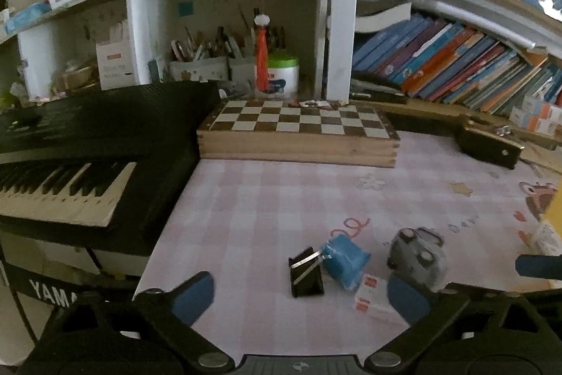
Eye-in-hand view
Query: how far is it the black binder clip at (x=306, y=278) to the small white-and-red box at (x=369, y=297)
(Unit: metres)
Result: approximately 0.056 m
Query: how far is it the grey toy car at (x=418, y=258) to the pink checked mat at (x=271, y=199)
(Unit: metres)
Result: approximately 0.182 m
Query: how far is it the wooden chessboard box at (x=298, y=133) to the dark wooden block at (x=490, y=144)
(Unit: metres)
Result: approximately 0.344 m
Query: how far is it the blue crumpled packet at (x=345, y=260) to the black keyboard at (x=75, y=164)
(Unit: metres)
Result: approximately 0.427 m
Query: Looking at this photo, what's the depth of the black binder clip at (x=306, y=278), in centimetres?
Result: approximately 24.7 cm
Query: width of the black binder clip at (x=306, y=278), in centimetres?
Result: approximately 2.8 cm
